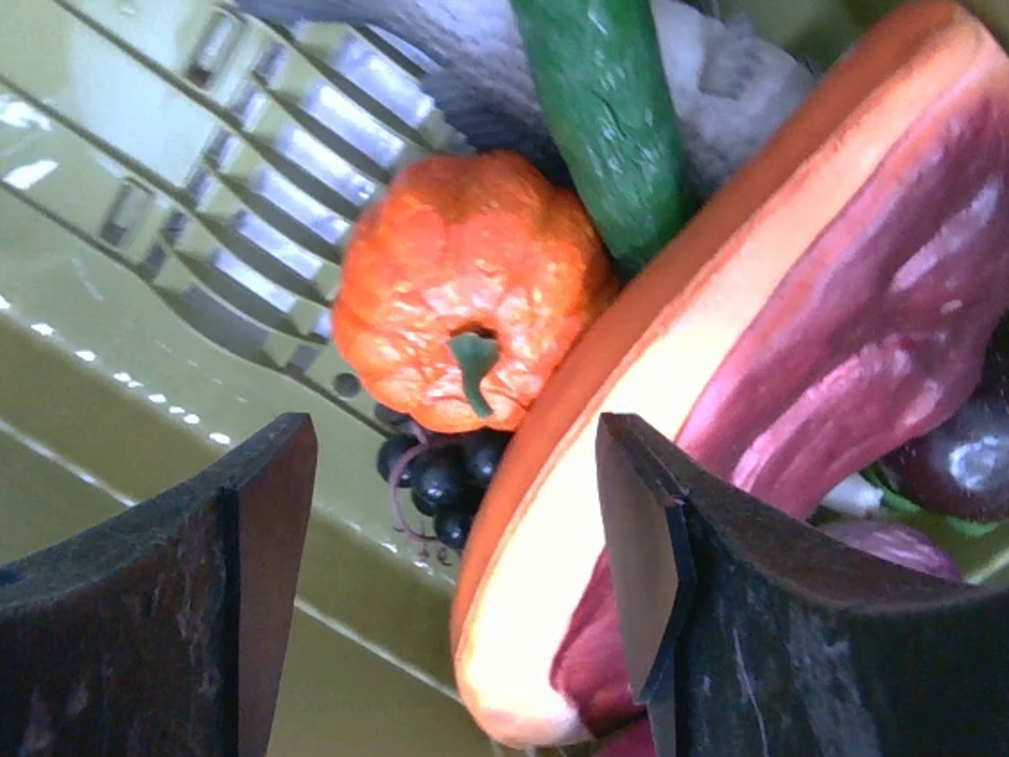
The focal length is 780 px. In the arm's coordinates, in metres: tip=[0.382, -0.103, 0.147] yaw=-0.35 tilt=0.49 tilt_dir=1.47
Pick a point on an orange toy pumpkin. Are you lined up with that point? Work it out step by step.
Orange toy pumpkin: at (479, 282)
Going straight down, the gripper lands at: (490, 324)
Error right in the image: about -0.002 m
Error up in the image: about 0.012 m
Image right, in the arm's axes = (cos(yaw), sin(yaw)) = (cos(-0.35), sin(-0.35)) = (0.939, -0.343)
Image up, in the arm's axes = (-sin(yaw), cos(yaw)) = (0.343, 0.939)
Move = error right * image right + error up * image up = -0.002 * (0.939, -0.343) + 0.012 * (0.343, 0.939) = (0.002, 0.012) m
Goal = tip + move = (0.382, -0.103) + (0.002, 0.012) = (0.384, -0.091) m
Length of the move = sqrt(0.002^2 + 0.012^2) = 0.012 m
Lined up (within 0.02 m)? 0.012 < 0.02, so yes
